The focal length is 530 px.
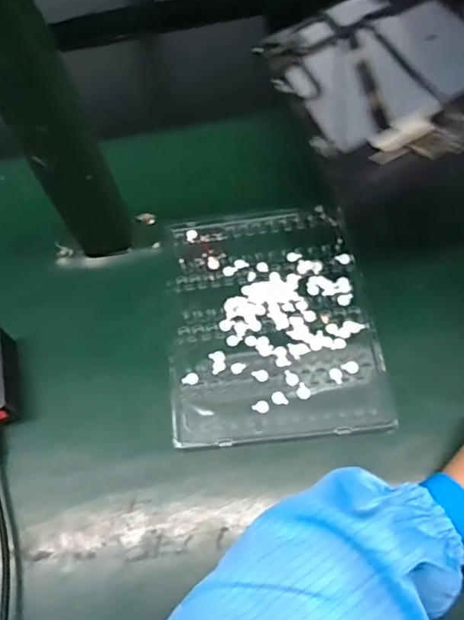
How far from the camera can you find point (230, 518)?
377 millimetres

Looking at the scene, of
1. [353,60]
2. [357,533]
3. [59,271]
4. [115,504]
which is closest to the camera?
[357,533]

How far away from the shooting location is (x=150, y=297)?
46.8 centimetres

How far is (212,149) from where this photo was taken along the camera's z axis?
2.199 feet

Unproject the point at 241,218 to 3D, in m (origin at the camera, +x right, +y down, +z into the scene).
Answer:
(0.008, -0.085, 0.502)

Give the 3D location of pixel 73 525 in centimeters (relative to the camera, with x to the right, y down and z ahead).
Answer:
(-11.8, 16.0, 38.6)

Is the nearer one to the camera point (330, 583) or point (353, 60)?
point (330, 583)

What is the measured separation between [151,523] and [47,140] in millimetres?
286

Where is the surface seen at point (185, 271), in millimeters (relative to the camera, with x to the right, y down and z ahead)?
(-43, -34, 478)

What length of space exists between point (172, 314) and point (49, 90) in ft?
0.65

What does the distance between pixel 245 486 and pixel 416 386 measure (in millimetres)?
156

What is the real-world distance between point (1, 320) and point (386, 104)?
14.29 inches

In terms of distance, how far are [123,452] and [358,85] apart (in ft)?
1.12

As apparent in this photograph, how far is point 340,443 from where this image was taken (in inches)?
15.55

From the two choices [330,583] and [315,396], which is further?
[315,396]

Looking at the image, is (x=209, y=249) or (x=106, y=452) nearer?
(x=106, y=452)

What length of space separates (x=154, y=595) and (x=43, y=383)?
0.624ft

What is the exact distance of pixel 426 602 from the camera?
0.30 metres

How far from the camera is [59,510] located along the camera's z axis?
39.3cm

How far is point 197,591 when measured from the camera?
31.9cm

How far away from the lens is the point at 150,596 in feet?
1.17

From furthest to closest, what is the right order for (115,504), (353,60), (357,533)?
(353,60), (115,504), (357,533)

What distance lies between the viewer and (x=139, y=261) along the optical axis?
19.20 inches
